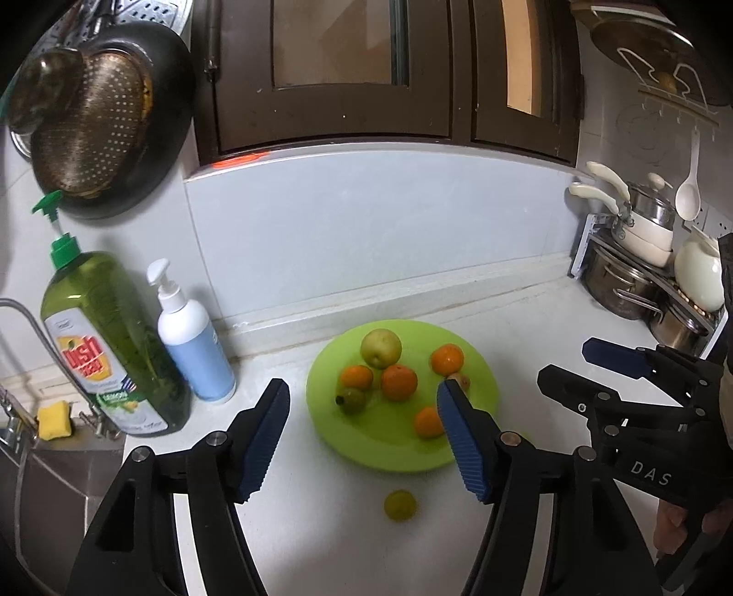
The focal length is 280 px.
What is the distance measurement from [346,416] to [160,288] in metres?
0.230

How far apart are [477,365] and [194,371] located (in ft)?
1.075

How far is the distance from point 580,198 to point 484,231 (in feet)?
0.987

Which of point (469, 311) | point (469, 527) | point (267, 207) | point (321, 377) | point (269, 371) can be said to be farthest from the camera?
point (469, 311)

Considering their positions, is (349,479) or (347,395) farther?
(347,395)

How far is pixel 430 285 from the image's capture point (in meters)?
0.420

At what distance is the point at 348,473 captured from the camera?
24.1 cm

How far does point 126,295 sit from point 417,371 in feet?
1.103

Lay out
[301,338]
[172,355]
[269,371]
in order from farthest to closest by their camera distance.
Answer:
[301,338] > [269,371] > [172,355]

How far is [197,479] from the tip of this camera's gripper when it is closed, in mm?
88

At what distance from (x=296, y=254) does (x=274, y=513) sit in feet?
0.934

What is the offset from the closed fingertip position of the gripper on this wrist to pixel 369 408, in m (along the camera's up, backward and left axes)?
(-0.072, -0.166, -0.008)

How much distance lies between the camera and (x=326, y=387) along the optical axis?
1.011 ft

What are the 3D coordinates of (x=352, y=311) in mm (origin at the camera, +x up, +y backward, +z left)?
(0, -388, 14)

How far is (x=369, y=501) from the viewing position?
217 millimetres

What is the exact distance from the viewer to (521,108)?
365 mm

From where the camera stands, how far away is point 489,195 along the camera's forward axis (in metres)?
0.367

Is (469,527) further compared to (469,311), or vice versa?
(469,311)

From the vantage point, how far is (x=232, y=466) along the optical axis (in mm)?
65

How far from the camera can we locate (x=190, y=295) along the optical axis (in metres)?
0.304

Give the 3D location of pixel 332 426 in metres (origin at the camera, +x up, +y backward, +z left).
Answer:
(-0.116, -0.268, 0.031)

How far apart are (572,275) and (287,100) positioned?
678 mm

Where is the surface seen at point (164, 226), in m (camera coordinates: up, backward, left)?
(0.094, -0.246, 0.221)

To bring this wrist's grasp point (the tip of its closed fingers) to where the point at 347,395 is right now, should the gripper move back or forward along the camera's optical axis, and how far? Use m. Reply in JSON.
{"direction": "forward", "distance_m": 0.154}

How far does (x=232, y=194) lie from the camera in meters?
0.259

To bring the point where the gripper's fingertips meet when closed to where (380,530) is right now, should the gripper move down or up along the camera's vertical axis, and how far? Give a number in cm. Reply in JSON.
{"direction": "down", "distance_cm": 15.8}

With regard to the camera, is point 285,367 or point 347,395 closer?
point 347,395
